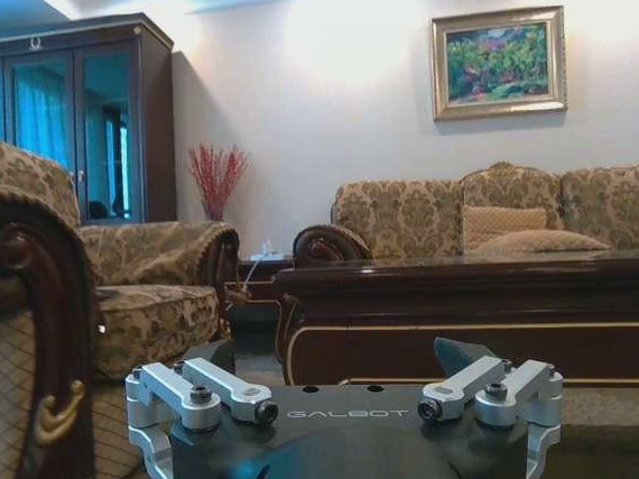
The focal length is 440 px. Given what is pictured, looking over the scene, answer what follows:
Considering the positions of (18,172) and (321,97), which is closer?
(18,172)

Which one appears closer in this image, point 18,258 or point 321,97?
point 18,258

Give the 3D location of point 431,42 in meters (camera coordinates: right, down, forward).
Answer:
(0.730, -1.290, 2.925)

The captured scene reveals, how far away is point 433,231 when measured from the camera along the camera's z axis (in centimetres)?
255.5

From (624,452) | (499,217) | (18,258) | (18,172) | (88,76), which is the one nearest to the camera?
(18,258)

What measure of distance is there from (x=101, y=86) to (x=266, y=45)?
1136 mm

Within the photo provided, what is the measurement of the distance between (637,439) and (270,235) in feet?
7.403

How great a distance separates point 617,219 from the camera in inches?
93.90

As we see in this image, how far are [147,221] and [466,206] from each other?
1.943 m

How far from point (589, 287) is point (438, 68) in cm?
251.7

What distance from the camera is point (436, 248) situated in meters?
2.510

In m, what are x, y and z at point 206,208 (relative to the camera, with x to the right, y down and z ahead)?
(-0.745, -0.207, 2.935)

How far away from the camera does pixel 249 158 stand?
122.01 inches

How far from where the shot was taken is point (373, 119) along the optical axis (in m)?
2.978

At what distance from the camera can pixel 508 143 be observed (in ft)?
9.339

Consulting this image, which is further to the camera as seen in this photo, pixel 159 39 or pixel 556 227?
pixel 159 39

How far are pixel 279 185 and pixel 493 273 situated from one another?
7.995ft

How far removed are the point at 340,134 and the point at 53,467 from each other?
258.2 cm

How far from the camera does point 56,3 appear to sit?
10.068 ft

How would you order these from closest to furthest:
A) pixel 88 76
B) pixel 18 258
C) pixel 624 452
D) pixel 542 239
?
pixel 18 258, pixel 624 452, pixel 542 239, pixel 88 76

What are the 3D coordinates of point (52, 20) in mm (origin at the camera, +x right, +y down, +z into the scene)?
(-1970, -1612, 3233)

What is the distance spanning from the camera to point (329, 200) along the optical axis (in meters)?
3.000

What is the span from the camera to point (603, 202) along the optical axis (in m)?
2.421
